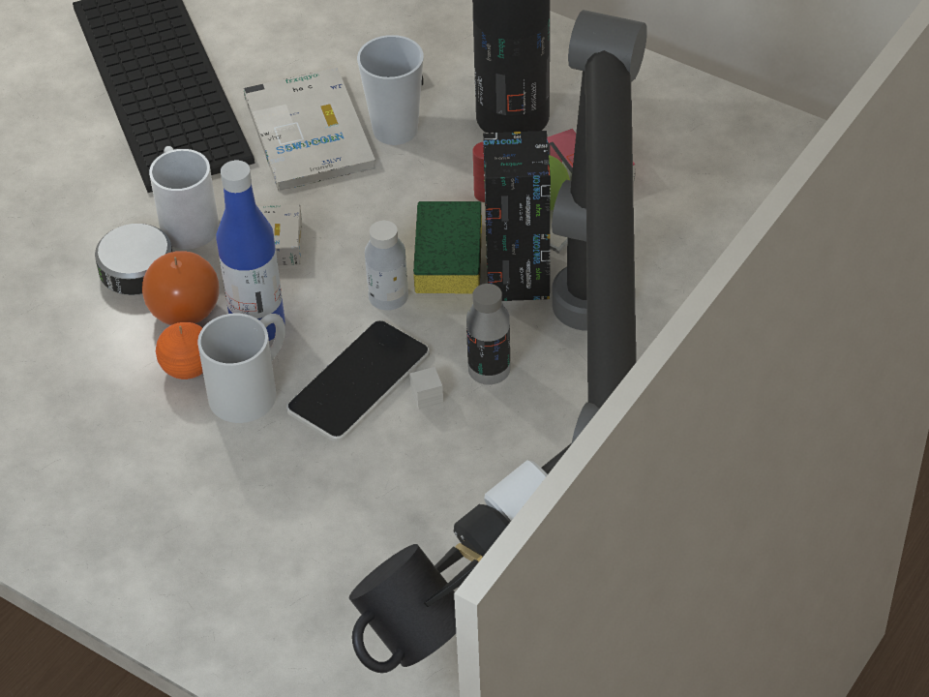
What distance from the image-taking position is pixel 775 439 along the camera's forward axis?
213.6 centimetres

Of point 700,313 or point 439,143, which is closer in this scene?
point 700,313

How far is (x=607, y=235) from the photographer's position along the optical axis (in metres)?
2.019

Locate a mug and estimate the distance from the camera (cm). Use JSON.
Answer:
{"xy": [240, 365], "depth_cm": 218.2}

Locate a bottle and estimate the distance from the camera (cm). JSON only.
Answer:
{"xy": [386, 267], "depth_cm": 229.8}

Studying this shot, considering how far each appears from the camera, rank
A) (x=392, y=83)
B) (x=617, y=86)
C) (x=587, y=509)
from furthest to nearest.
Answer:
(x=392, y=83) → (x=617, y=86) → (x=587, y=509)

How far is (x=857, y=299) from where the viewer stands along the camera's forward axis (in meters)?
2.193

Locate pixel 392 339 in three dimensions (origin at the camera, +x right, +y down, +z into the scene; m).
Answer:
(-0.078, -0.010, 2.310)

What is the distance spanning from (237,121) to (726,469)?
2.713 feet

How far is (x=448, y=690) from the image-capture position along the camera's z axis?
2025 millimetres

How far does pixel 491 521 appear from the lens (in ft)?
6.232

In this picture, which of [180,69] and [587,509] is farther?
[180,69]

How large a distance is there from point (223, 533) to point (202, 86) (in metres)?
0.660

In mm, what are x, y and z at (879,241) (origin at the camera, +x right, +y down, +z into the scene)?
(421, -109, 2170)

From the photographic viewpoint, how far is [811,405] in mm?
2206

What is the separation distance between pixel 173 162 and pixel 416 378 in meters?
0.398

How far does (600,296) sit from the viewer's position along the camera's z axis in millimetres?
1997

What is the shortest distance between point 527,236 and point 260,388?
327mm

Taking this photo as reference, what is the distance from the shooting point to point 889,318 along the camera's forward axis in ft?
7.722
